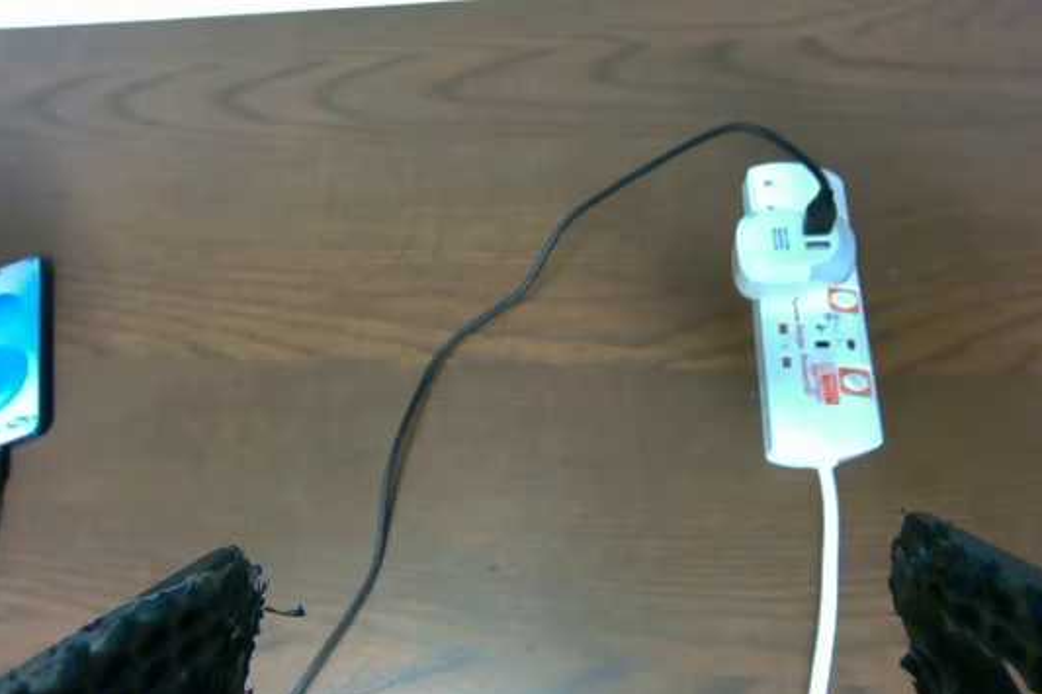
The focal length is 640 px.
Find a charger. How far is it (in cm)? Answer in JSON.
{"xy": [798, 282], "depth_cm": 37.7}
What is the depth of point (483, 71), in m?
0.54
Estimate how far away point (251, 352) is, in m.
0.46
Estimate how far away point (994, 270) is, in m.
0.42
